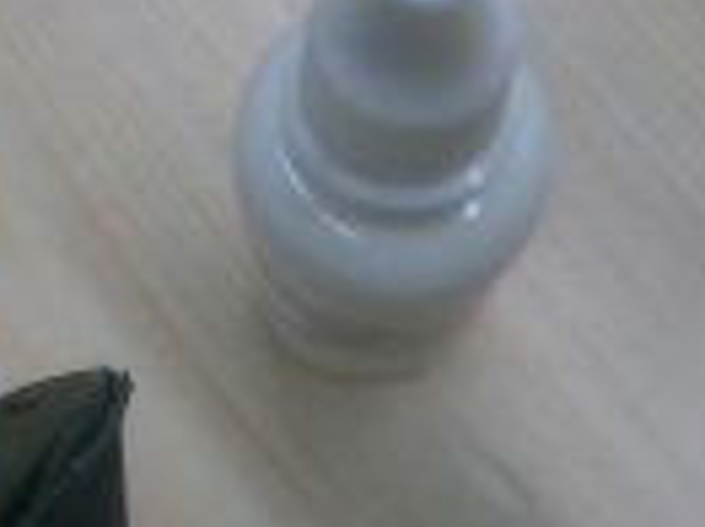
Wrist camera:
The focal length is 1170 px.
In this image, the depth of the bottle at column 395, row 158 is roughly 9 cm.
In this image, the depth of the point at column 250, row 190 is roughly 11 cm.
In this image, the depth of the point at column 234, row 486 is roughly 15 cm.
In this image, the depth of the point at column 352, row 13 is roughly 9 cm.
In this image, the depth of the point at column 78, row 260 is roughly 16 cm.
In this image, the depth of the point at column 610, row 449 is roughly 15 cm.
